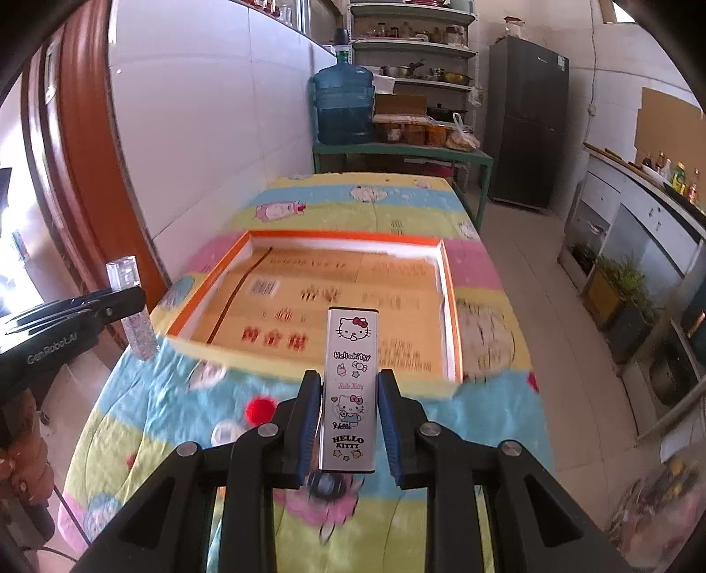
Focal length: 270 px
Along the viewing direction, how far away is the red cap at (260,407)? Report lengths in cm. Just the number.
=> 21.7
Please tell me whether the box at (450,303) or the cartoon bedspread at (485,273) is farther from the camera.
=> cartoon bedspread
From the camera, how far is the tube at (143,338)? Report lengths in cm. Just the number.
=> 16.1
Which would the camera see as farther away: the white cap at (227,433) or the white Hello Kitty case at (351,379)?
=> white cap
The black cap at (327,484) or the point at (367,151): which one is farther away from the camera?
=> point at (367,151)
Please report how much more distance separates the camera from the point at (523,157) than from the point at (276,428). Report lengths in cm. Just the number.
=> 147.8
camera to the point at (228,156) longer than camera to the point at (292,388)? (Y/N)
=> Y
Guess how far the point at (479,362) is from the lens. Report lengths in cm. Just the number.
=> 25.0
